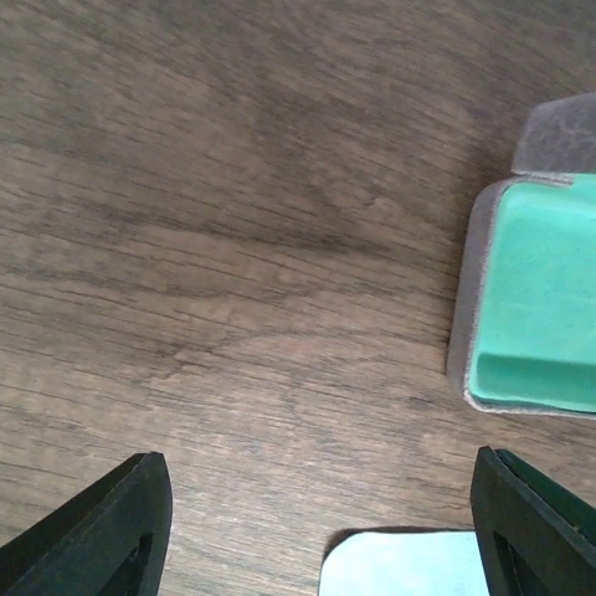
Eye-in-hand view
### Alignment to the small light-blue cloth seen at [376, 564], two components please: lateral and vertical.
right: 1.8 cm and down: 7.2 cm

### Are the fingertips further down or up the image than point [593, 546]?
up

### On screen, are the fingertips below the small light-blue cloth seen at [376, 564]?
no

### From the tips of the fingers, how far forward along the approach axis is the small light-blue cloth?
around 3.5 cm

